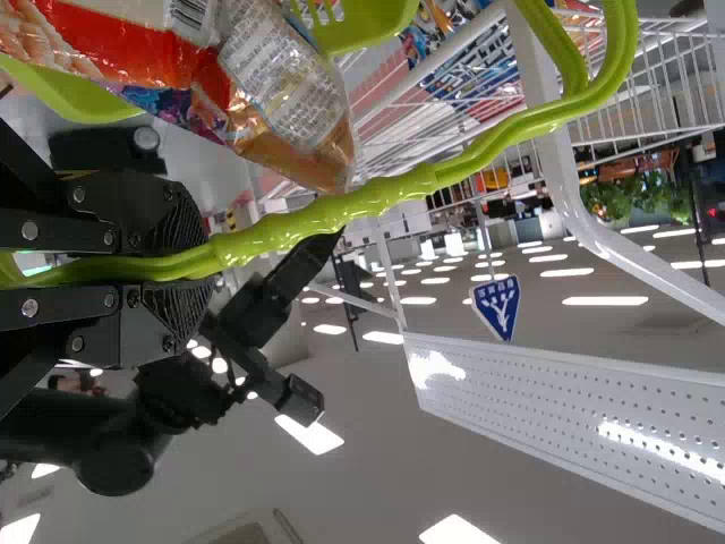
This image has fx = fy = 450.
Euclidean distance the spot at pixel (342, 39) to the spot at pixel (401, 184) (metres) = 0.242
the spot at pixel (327, 219) camera distance (metres) = 0.160
depth order the spot at pixel (342, 39) vs the spot at pixel (401, 184) - farther = spot at pixel (342, 39)
the spot at pixel (434, 171)/the spot at pixel (262, 67) farther from lens = spot at pixel (262, 67)
